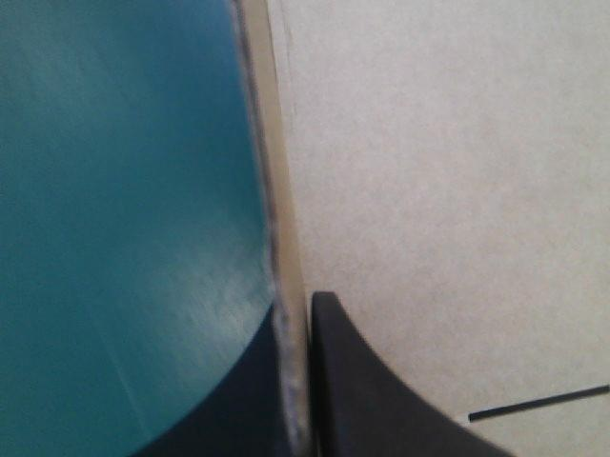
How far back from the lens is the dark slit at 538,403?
22.0 cm

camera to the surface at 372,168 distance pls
21.7 cm

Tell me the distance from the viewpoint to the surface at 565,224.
21.1 cm

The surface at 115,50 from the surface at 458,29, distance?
15.3 cm

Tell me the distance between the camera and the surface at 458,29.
20.5 cm

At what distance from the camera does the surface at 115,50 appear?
21.6 cm

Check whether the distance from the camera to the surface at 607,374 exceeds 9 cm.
Yes

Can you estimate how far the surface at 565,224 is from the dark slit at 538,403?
8.4 cm

